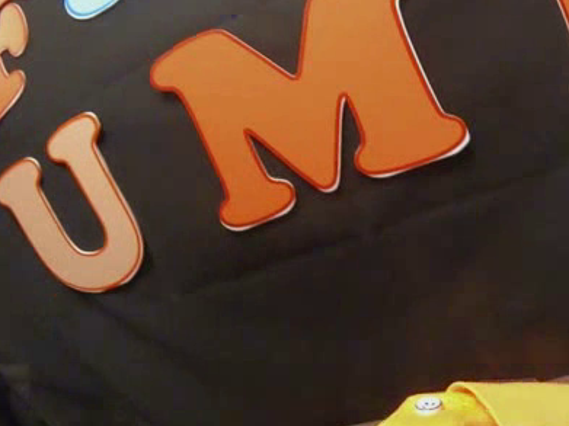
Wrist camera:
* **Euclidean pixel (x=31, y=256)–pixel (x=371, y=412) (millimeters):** 733
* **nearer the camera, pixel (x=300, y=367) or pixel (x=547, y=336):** pixel (x=547, y=336)
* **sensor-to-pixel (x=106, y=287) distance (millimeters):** 792
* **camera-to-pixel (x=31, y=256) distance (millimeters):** 825
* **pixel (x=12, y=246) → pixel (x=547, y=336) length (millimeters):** 1005
